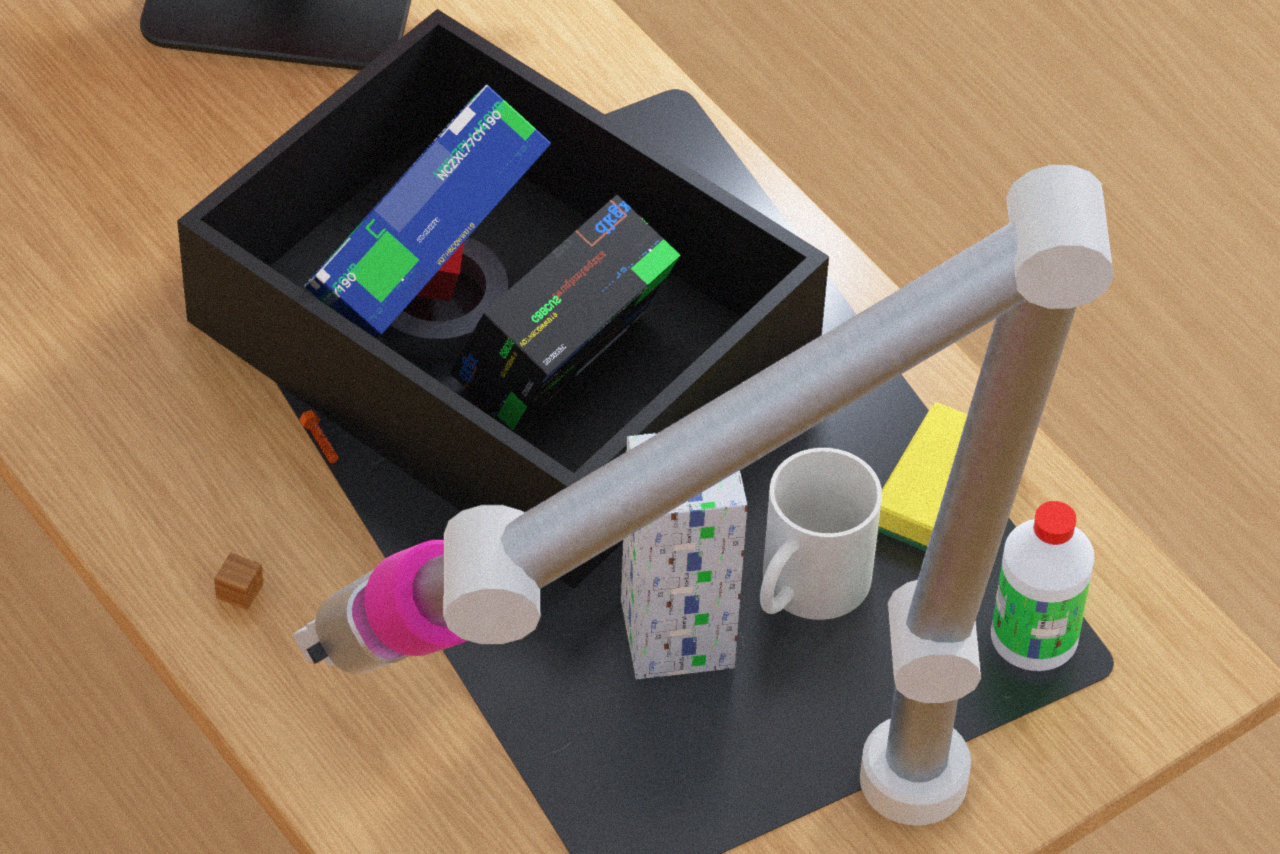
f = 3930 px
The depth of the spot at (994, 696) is 2.90 m.
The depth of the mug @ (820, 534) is 2.86 m.
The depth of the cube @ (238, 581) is 2.91 m.
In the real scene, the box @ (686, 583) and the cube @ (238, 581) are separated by 0.35 m, point to point.
